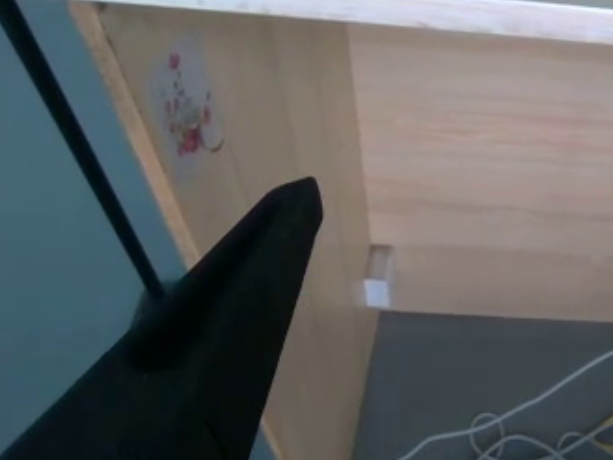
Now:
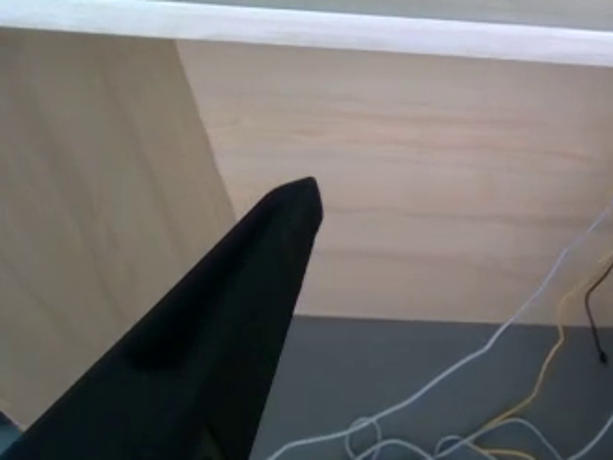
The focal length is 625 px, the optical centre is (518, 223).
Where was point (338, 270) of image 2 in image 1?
[457, 268]
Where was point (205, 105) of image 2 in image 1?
[365, 103]
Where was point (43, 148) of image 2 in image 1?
[283, 145]
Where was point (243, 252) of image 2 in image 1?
on the gripper
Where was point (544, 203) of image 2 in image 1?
out of view
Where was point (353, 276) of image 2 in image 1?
[470, 274]
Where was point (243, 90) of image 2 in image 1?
[406, 88]
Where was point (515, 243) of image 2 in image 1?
out of view
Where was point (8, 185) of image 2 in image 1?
[265, 182]
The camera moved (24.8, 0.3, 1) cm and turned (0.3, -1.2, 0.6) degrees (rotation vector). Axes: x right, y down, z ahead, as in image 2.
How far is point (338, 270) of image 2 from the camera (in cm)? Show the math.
Same point in image 1: (457, 268)
Lens distortion: small
Corrected for the turn = (457, 268) rotated by (-0.3, 1.2, -0.6) degrees = (471, 272)
Shift in x = 471 - 338 = 133 px
Pixels from centre = 471 - 518 = -47 px
Depth = (focal length * move right - pixels from centre * move ahead) / shift = (625 * 24.8 - (-47) * 1) / 133 = (15500 - (-47)) / 133 = 15547 / 133 = 116.9 cm
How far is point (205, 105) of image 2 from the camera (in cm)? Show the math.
Same point in image 1: (365, 103)
Lens distortion: small
Corrected for the turn = (365, 103) rotated by (-0.3, 1.2, -0.6) degrees = (378, 108)
Shift in x = 378 - 205 = 173 px
Pixels from centre = 378 - 518 = -140 px
Depth = (focal length * move right - pixels from centre * move ahead) / shift = (625 * 24.8 - (-140) * 1) / 173 = (15500 - (-140)) / 173 = 15640 / 173 = 90.4 cm
